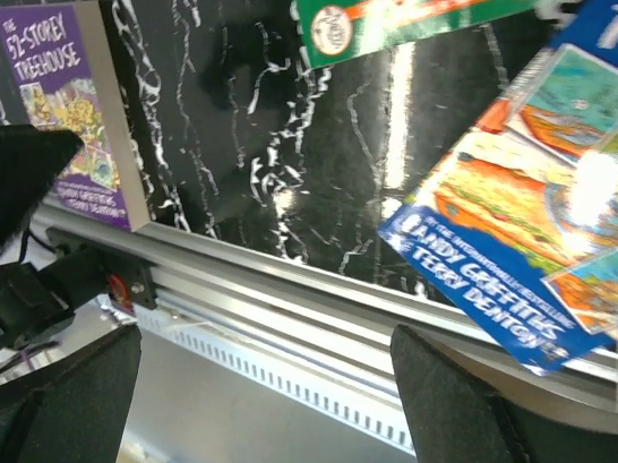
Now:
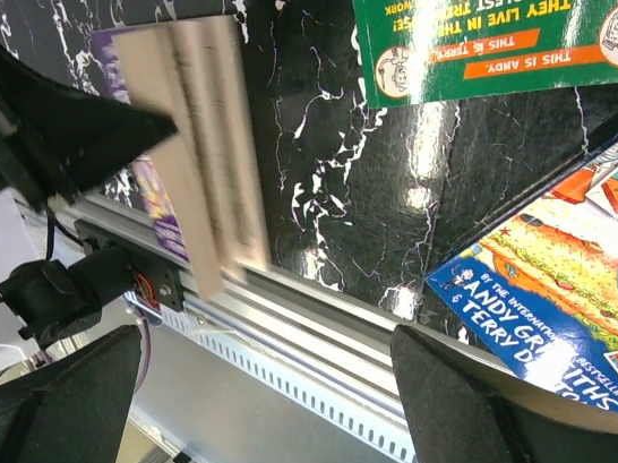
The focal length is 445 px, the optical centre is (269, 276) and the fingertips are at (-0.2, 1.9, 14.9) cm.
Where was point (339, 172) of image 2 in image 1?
[292, 142]
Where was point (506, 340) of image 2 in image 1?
[457, 282]
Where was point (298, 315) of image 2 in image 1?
[268, 296]
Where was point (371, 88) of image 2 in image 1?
[311, 50]
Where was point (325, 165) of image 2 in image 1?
[278, 137]
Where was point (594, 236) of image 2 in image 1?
[518, 162]
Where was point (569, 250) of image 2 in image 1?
[499, 181]
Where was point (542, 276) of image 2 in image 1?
[480, 211]
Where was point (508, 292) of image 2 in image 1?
[453, 232]
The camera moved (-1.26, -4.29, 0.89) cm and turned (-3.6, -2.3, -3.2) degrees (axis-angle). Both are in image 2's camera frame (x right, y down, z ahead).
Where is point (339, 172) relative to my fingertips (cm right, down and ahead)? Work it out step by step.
In image 1: (292, 142)
Lens distortion: small
Corrected for the turn = (292, 142) rotated by (3.6, 2.3, 3.2) degrees = (319, 112)
Disparity in y = 112 - 172 = -60 px
Pixels from centre = 112 - 276 = -164 px
Depth = (focal length * move down - pixels from centre * move ahead) / disparity = (445 * (-4.29) - (-164) * 0.89) / (-60) = (-1909.05 - (-145.96)) / (-60) = -1763.09 / (-60) = 29.4 cm
Right of the camera = (x - centre x) * depth / focal length = (339 - 269) * 29.4 / 445 = 4.6 cm
Down from the camera = (y - centre y) * depth / focal length = (172 - 276) * 29.4 / 445 = -6.9 cm
Offset = (right, down, depth) - fingertips = (4.6, -6.9, 29.4) - (-0.2, 1.9, 14.9) = (4.8, -8.8, 14.5) cm
Is that point where the fingertips would close? no
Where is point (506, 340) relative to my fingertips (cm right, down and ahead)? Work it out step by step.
In image 1: (457, 282)
Lens distortion: small
Corrected for the turn = (457, 282) rotated by (3.6, 2.3, 3.2) degrees = (479, 265)
Disparity in y = 265 - 340 = -75 px
Pixels from centre = 265 - 276 = -11 px
Depth = (focal length * move down - pixels from centre * move ahead) / disparity = (445 * (-4.29) - (-11) * 0.89) / (-75) = (-1909.05 - (-9.79)) / (-75) = -1899.26 / (-75) = 25.3 cm
Right of the camera = (x - centre x) * depth / focal length = (506 - 269) * 25.3 / 445 = 13.5 cm
Down from the camera = (y - centre y) * depth / focal length = (340 - 276) * 25.3 / 445 = 3.6 cm
Offset = (right, down, depth) - fingertips = (13.5, 3.6, 25.3) - (-0.2, 1.9, 14.9) = (13.7, 1.7, 10.4) cm
Is that point where the fingertips would close? no
